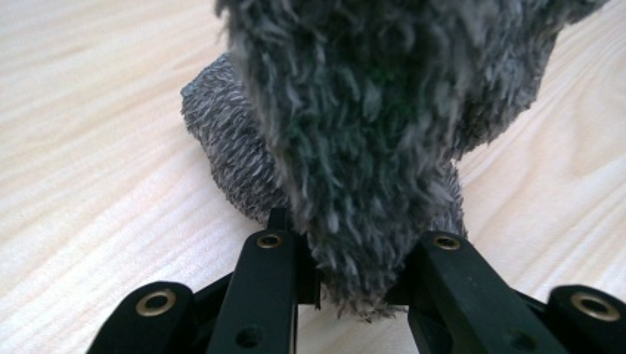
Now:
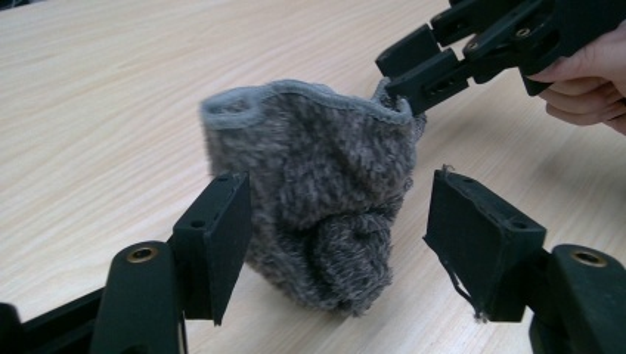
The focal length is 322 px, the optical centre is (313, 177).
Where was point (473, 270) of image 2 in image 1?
on the gripper
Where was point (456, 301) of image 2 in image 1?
out of view
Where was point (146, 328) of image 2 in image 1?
on the gripper
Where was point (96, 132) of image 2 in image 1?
[143, 184]
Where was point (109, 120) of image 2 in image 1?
[163, 162]
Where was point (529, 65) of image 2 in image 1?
moved
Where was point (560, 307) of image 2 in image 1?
on the gripper
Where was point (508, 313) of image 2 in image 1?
on the gripper
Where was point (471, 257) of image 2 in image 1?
on the gripper
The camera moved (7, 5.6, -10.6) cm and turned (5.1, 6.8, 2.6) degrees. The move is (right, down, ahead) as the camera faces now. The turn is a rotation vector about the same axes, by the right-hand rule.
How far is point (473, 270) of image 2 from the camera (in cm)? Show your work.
Match in image 1: it moves with the camera, so can't triangulate
Estimated depth ≈ 8.0 cm
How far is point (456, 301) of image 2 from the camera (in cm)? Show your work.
Match in image 1: out of view, so can't triangulate
Estimated depth ≈ 18.5 cm
